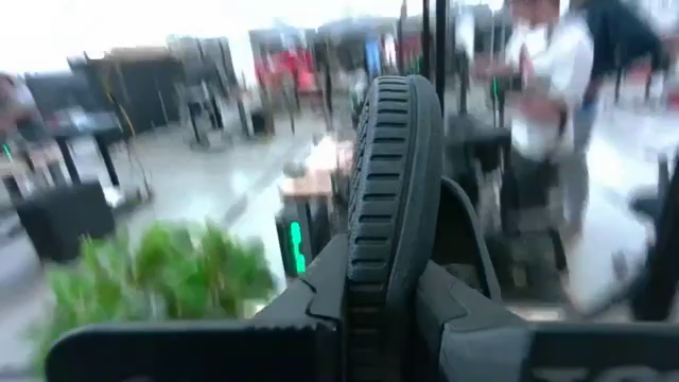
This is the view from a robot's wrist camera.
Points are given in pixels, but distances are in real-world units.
The direct distance between pixel (284,158) and pixel (12,178) works out to 2.96 m.
The vector from pixel (39,88) to pixel (24,258) has a length of 1.66 m.
As far as I can tell, pixel (184,144) is 5.98 m from the camera.
Pixel (12,178) has a depth from the camera of 3.03 m.
Of the two, pixel (284,158) and pixel (24,258), the one nearest the camera is pixel (24,258).
The distance between the lens and pixel (39,88) is 3.35 m.
The distance between the lens and pixel (132,55) is 4.65 m.
Pixel (254,202) sits 3.81 m from the camera.
